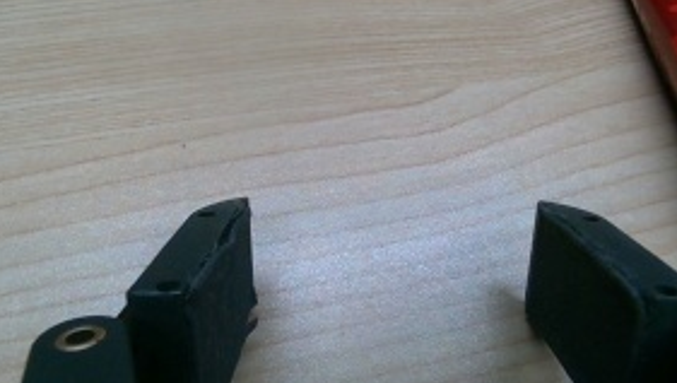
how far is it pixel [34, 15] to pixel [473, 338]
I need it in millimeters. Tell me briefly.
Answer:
The straight-line distance between pixel [34, 15] and pixel [473, 338] is 150 millimeters.
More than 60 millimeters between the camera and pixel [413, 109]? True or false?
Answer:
true
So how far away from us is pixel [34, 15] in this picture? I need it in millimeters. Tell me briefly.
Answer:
Along the camera's viewing axis, pixel [34, 15] is 154 millimeters out.
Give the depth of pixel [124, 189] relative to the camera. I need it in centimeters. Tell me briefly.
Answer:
Looking through the camera, pixel [124, 189] is about 12.2 centimeters away.
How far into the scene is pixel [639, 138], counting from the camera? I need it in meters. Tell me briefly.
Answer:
The depth of pixel [639, 138] is 0.132 meters.
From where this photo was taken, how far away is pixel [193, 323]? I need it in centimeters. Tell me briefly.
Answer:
Seen from the camera, pixel [193, 323] lies at a depth of 6.4 centimeters.
